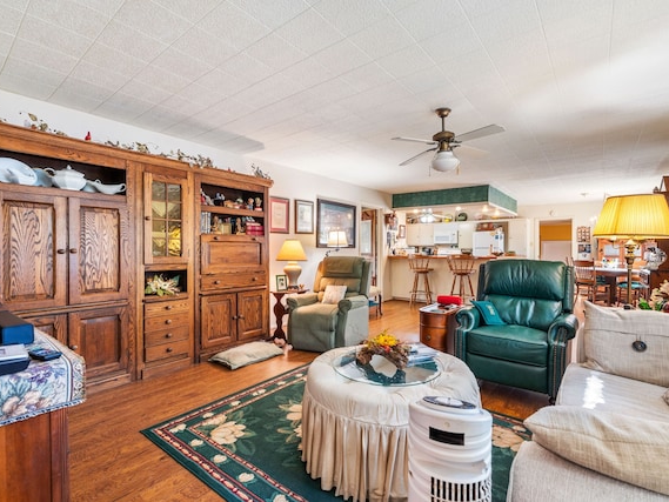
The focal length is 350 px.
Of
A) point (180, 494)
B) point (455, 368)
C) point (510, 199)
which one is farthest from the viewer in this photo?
point (510, 199)

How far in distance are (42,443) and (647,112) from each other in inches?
179

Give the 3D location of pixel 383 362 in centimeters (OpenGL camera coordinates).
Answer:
(31, -71, -222)

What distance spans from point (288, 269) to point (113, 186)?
223 cm

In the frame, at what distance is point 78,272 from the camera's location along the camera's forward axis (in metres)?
2.89

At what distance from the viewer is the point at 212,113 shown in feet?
10.6

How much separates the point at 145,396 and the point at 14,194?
180 cm

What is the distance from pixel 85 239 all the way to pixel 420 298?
6.07 meters

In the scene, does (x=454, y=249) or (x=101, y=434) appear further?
(x=454, y=249)

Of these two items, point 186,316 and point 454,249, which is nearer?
point 186,316

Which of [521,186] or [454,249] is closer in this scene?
[521,186]

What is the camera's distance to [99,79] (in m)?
2.59

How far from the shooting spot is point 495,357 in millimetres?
2806

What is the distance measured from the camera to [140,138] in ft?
11.8

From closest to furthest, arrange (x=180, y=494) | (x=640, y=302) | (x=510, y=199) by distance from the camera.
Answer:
(x=180, y=494) → (x=640, y=302) → (x=510, y=199)

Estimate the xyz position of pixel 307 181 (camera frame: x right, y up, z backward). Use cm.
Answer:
(-42, 108, -550)

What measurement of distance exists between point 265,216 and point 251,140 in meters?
0.91

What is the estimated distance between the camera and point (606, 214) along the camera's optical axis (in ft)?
7.72

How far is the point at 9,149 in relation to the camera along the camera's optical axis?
103 inches

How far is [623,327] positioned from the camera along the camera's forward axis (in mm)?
2009

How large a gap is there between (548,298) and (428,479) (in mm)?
2744

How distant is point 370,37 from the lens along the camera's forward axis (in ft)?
6.73

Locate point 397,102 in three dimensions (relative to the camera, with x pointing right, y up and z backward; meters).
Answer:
(0.53, 1.24, -2.93)
